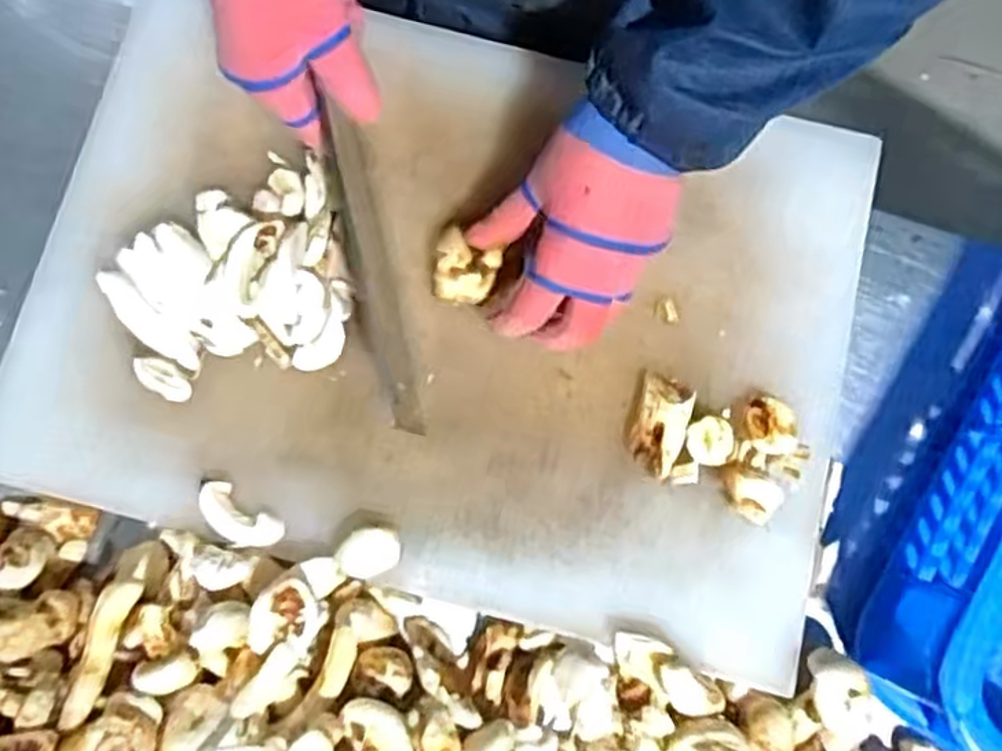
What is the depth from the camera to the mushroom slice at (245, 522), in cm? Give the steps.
Edge pixels: (200, 485), (278, 543)
Real span across the line of sight ≈ 5.2 cm
Apparent span = √((278 - 200)² + (543 - 485)²) = 97 px
Focal length ≈ 880 px
Distance = focal length × real span / apparent span = 880 × 5.2 / 97 = 47.2 cm
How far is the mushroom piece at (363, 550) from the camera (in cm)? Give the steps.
Edge pixels: (334, 553), (401, 553)
Real span across the line of sight ≈ 3.5 cm
Apparent span = 401 - 334 = 67 px
Distance = focal length × real span / apparent span = 880 × 3.5 / 67 = 46.0 cm
